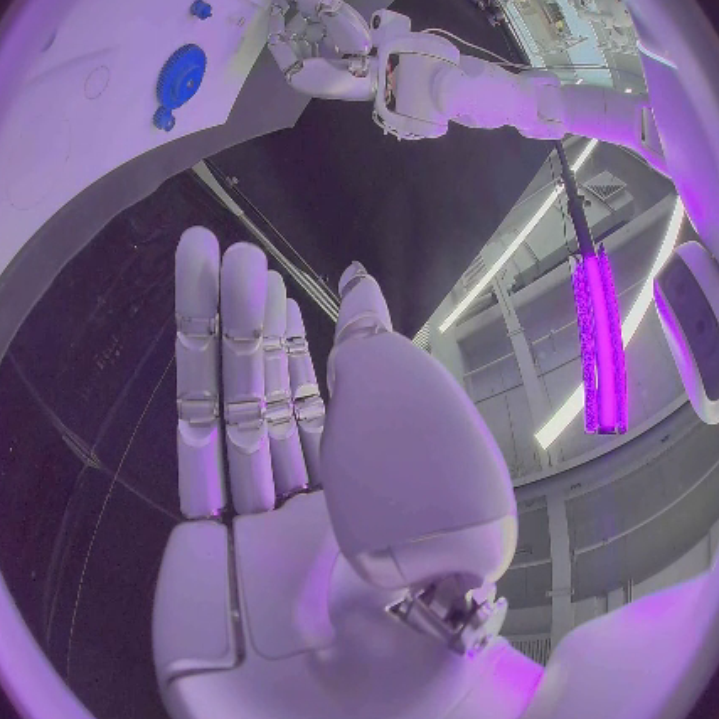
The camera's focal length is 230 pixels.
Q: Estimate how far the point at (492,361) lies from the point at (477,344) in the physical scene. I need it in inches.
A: Around 11.9 inches.
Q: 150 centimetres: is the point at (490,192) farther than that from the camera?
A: No.
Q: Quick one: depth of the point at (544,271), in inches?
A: That's 91.5 inches.
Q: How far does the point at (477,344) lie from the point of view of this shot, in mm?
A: It's roughly 2775 millimetres from the lens.
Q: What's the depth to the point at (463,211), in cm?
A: Approximately 96.4 centimetres.
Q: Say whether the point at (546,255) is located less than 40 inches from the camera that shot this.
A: No.
